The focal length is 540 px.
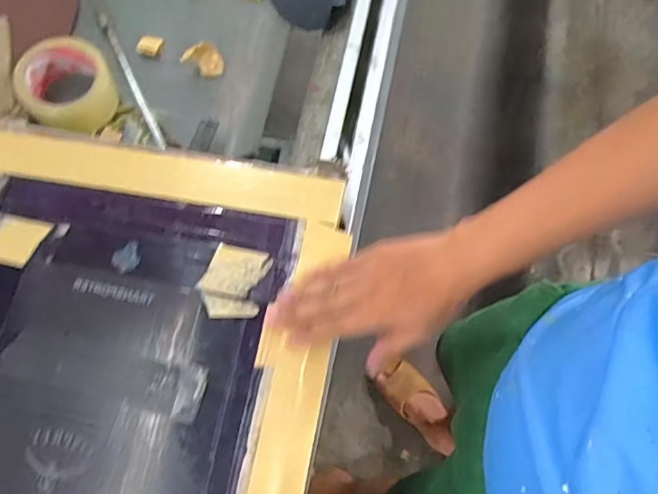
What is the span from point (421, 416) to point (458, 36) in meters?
1.091

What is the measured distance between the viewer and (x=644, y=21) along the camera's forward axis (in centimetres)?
162.1

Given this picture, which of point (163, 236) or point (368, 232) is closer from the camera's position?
point (163, 236)

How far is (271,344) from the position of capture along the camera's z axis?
1.612 ft

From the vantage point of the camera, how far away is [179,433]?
1.551ft

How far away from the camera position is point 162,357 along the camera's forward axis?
496 mm

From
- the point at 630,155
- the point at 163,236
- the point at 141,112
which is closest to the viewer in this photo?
the point at 630,155

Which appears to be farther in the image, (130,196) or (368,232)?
(368,232)

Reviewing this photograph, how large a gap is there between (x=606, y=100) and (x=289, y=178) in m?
1.162

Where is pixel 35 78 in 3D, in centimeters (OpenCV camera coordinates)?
(-32.8, -18.9, 60.0)

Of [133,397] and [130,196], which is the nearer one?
[133,397]

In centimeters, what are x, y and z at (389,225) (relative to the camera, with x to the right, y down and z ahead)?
(17.5, -6.2, 156.6)

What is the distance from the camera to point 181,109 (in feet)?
2.120

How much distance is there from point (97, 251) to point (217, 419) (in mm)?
204

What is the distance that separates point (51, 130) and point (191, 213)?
0.625 feet

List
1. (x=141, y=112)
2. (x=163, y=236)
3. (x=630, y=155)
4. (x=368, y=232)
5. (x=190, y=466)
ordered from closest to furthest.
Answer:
(x=630, y=155), (x=190, y=466), (x=163, y=236), (x=141, y=112), (x=368, y=232)

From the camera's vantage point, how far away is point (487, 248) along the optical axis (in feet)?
1.433

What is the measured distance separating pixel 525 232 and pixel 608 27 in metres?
1.563

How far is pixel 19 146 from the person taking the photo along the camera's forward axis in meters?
0.570

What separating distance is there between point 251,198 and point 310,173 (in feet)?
0.213

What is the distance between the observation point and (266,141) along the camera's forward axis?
1269mm

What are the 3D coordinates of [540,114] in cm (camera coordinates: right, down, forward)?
(59.1, -37.2, 150.3)

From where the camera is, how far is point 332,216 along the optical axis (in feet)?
1.757
